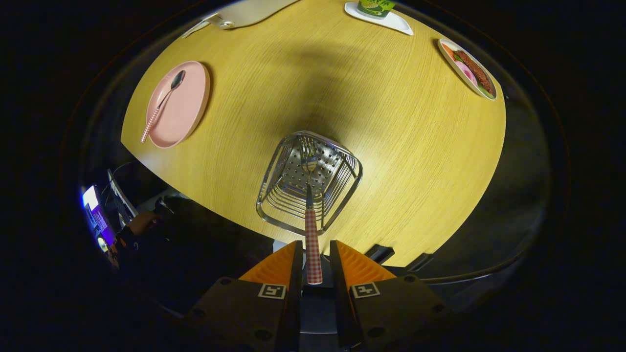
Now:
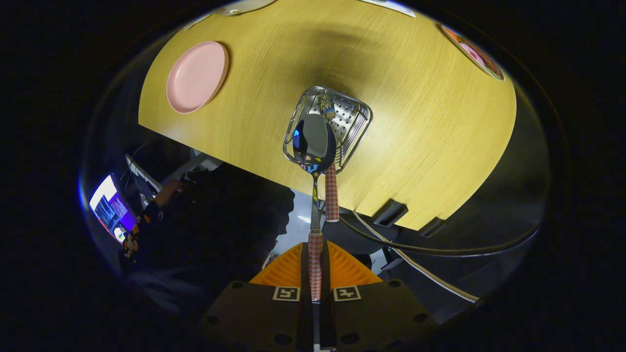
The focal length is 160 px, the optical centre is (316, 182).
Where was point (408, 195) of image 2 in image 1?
[393, 239]
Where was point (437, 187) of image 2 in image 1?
[424, 228]
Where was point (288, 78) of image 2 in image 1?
[267, 117]
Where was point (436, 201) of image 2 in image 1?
[423, 239]
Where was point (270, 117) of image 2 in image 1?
[246, 160]
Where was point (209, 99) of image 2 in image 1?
[188, 134]
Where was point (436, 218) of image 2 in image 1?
[423, 253]
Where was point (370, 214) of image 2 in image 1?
hidden
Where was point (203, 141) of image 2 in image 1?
[177, 179]
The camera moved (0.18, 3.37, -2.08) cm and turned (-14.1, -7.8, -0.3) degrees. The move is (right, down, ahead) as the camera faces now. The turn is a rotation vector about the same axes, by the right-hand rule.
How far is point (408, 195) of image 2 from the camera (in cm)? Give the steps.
Match in image 1: (393, 239)
Lens distortion: too large to triangulate
Depth ≈ 30.9 cm
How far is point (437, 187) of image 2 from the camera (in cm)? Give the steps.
Match in image 1: (424, 228)
Lens distortion: too large to triangulate
Depth ≈ 28.3 cm
